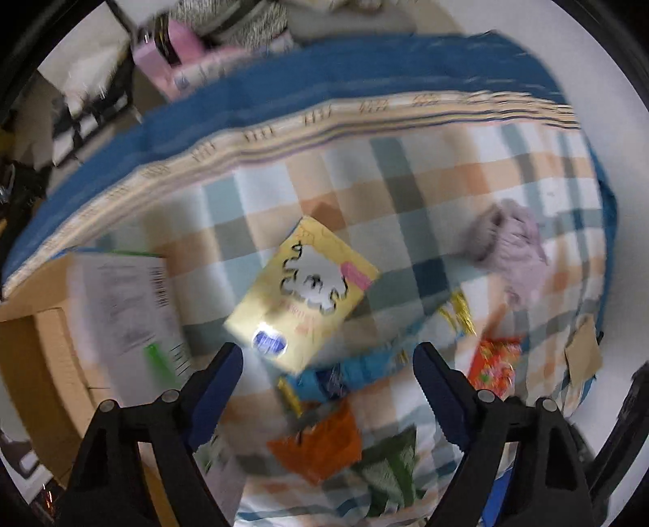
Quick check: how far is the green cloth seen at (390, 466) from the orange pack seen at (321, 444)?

~8.8 cm

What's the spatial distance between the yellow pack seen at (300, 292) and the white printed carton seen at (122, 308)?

~11.2 cm

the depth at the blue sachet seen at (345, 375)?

~17.9 cm

